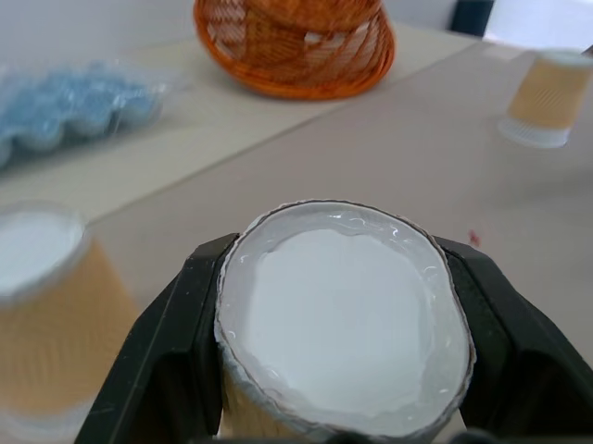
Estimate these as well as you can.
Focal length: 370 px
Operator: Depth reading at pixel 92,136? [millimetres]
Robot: 355 mm
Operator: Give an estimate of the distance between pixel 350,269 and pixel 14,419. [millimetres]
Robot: 165 mm
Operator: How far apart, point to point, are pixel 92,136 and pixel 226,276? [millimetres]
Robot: 356 mm
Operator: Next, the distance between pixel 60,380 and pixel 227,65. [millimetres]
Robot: 380 mm
